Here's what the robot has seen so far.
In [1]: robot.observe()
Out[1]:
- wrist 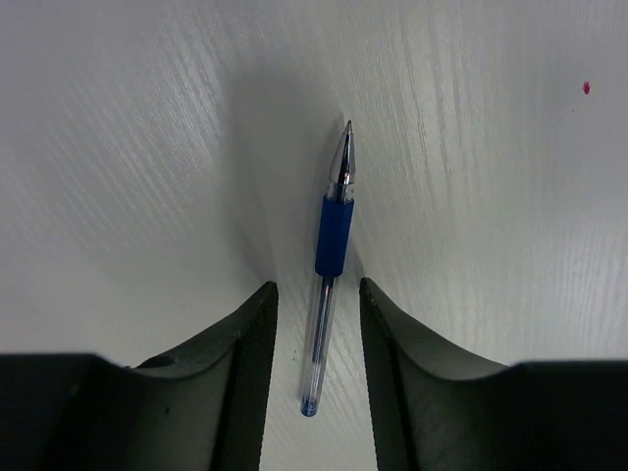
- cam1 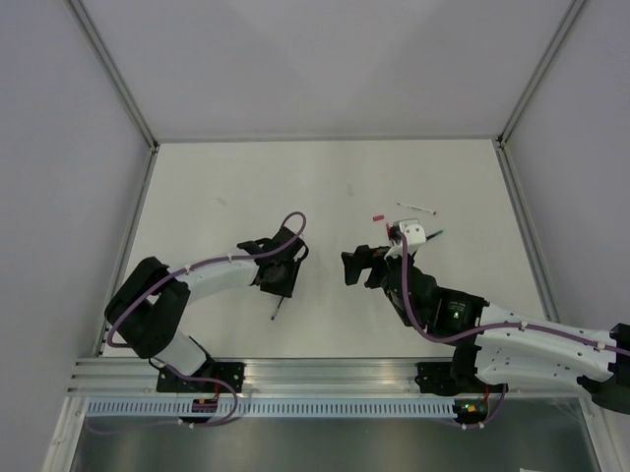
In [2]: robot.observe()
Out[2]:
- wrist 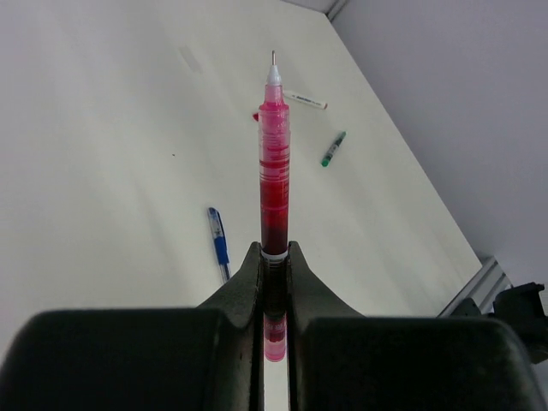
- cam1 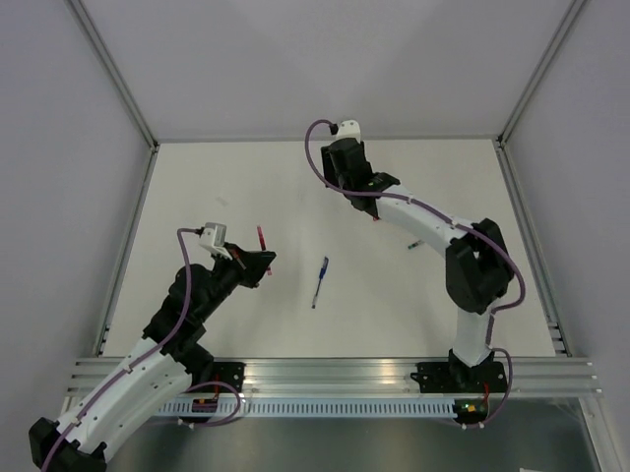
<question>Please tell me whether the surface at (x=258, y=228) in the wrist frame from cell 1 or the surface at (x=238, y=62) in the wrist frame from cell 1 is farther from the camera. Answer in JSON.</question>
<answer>{"result": "surface at (x=258, y=228) in the wrist frame from cell 1"}</answer>
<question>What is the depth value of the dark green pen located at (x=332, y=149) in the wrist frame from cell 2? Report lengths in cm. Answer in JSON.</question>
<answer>{"result_cm": 56.9}</answer>
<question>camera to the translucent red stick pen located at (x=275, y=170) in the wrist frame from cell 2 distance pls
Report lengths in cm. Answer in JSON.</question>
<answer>{"result_cm": 10.7}</answer>
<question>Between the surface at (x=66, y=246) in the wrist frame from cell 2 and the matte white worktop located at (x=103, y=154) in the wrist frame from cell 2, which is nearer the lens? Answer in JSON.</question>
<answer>{"result": "surface at (x=66, y=246) in the wrist frame from cell 2"}</answer>
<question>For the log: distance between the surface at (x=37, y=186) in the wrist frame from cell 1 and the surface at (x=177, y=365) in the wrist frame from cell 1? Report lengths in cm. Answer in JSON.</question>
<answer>{"result_cm": 9.5}</answer>
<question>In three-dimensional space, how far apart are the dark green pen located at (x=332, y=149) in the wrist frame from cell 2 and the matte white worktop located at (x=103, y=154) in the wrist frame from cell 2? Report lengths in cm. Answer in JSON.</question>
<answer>{"result_cm": 35.6}</answer>
